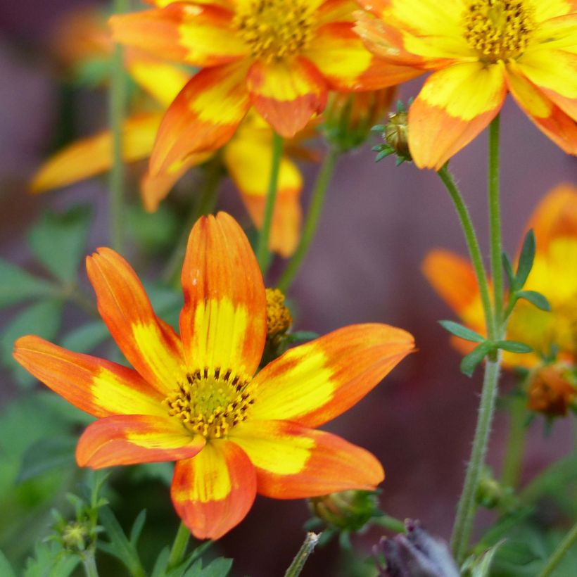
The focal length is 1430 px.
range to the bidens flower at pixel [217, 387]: 0.163m
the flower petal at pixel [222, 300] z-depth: 0.163m
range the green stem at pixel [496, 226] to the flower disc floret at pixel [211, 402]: 0.037m
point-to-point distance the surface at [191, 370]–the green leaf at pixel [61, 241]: 0.062m
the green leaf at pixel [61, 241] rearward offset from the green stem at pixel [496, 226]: 0.059m
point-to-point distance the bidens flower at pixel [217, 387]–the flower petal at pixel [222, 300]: 0.010m
